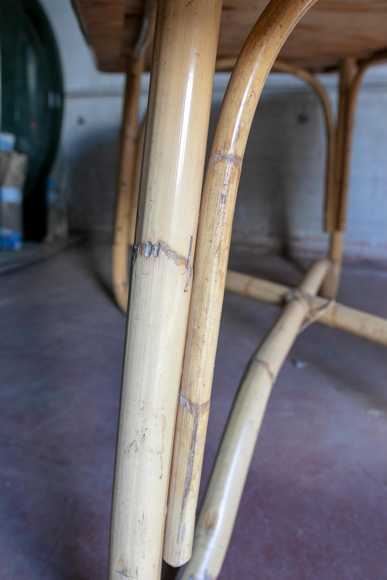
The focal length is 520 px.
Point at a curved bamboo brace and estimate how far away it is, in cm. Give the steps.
Position in the image: (328, 127)
Edges: (302, 68), (332, 230)
Apparent size = sqrt((332 - 302)^2 + (230 - 68)^2) = 165 px
Real size: about 42.0 cm
Depth = focal length * real size / apparent size = 520 * 42.0 / 165 = 132.4 cm
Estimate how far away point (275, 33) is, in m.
0.52
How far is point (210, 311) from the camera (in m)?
0.53
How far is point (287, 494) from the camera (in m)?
0.75
